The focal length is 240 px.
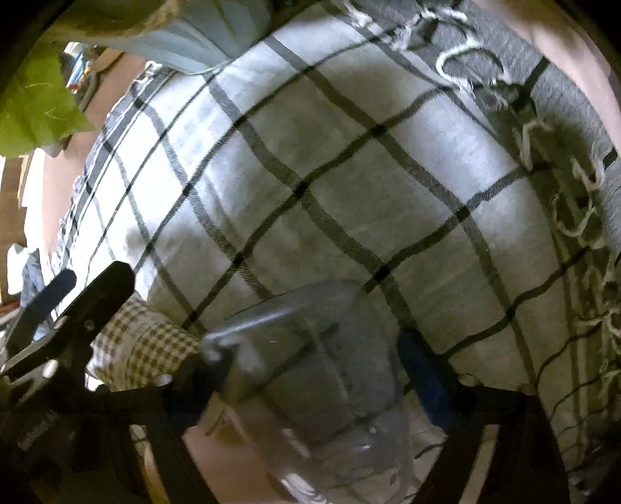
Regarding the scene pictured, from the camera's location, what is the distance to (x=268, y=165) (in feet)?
0.39

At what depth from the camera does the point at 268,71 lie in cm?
11.3

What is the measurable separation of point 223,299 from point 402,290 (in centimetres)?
9.9

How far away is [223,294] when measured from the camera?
0.433 ft

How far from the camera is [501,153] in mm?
87

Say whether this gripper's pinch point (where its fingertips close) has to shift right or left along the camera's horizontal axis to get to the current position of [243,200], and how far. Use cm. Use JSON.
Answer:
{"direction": "left", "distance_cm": 3.9}

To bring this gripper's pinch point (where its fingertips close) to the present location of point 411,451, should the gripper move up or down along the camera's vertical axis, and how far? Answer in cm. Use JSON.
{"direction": "down", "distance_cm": 8.9}

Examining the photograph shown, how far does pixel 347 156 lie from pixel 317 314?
0.08 meters

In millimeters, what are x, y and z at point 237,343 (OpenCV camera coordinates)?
(-32, 33, 95)

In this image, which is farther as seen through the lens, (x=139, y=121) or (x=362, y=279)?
(x=139, y=121)

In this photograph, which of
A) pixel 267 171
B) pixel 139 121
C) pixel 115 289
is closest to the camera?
pixel 115 289

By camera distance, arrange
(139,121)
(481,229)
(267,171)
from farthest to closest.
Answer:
(139,121) → (267,171) → (481,229)

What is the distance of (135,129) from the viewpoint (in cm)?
14.1

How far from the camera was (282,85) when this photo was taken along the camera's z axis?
0.369 ft

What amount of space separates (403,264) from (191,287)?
12.5 cm

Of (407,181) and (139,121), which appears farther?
(139,121)

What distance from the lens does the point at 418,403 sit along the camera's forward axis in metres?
0.11

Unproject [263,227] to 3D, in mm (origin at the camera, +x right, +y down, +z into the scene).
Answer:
(-26, -20, 123)

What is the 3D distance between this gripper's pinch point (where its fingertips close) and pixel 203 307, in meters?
0.07

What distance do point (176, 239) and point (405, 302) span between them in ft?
0.46

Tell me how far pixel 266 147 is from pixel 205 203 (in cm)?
4.9

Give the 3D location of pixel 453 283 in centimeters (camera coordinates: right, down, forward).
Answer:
(6.9, 0.9, 10.4)

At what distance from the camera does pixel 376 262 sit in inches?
4.42

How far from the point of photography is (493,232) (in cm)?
9.6

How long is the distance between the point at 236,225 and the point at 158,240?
0.07 meters

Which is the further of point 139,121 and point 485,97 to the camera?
point 139,121

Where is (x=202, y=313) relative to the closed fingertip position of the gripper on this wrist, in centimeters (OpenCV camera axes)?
(-7.1, -0.7, 0.8)
